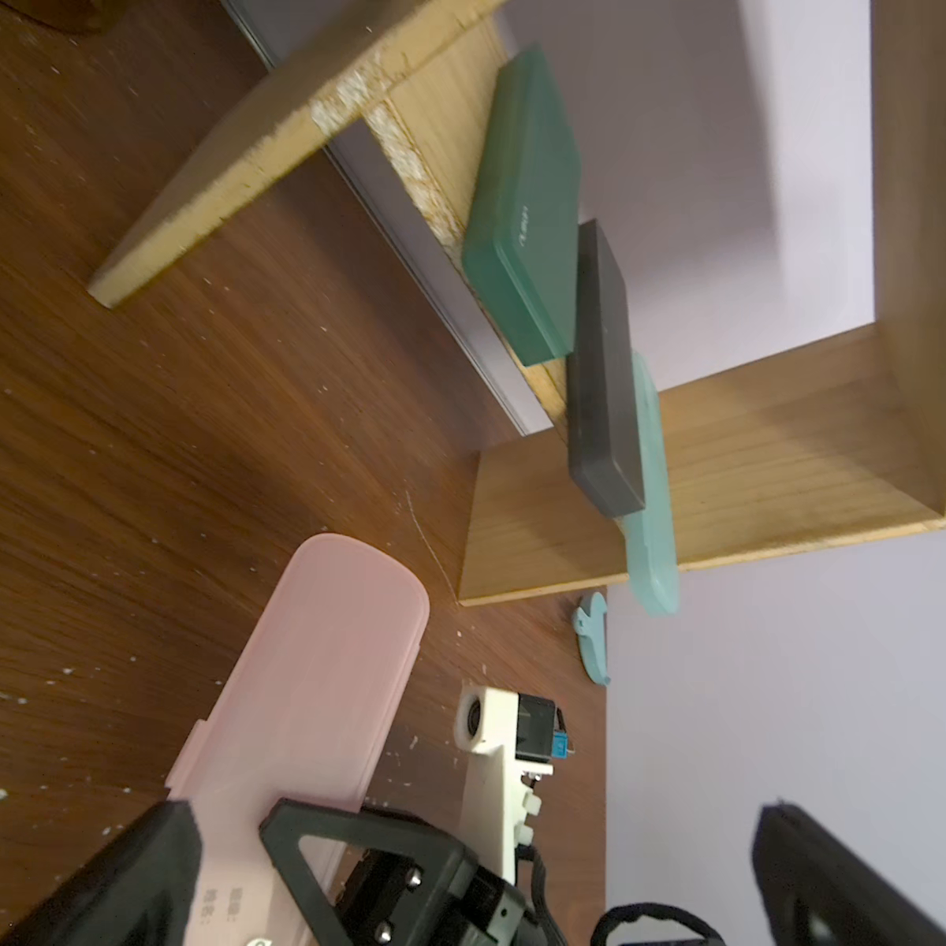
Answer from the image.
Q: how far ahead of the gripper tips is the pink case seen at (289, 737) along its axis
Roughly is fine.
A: about 11 centimeters
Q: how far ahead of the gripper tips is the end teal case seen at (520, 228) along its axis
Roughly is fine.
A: about 21 centimeters
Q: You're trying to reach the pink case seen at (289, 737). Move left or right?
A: left
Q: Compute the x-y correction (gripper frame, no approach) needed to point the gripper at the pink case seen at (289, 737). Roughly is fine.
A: 9 centimeters left, 11 centimeters down
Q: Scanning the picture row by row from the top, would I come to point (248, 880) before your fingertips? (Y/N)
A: N
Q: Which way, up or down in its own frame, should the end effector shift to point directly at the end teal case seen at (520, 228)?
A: up
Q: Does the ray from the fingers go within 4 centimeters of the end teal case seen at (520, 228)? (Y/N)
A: N
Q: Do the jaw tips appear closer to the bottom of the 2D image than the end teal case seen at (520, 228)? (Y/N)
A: Y
